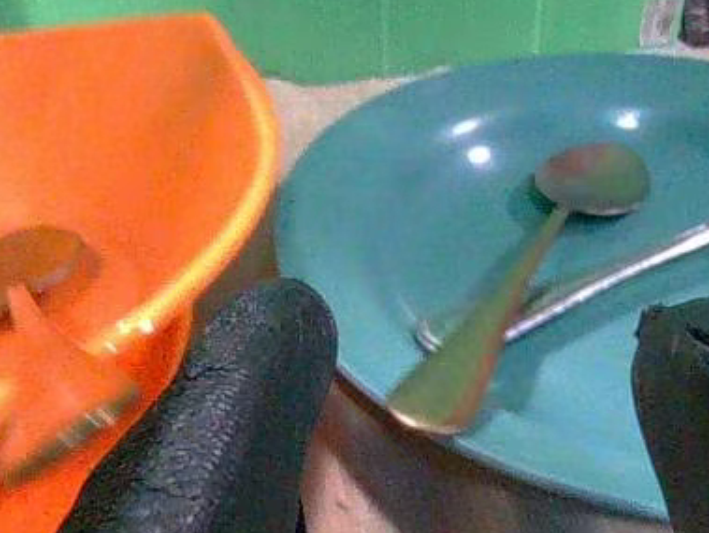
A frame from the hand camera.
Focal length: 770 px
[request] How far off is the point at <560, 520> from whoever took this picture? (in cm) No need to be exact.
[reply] Around 17 centimeters
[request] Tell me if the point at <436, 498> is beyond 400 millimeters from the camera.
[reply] No
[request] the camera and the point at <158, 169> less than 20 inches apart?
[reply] Yes
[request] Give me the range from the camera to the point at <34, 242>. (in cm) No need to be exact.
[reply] Around 24 centimeters
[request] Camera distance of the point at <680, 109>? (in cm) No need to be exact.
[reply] Around 29 centimeters
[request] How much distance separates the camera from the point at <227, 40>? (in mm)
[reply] Around 234 millimeters
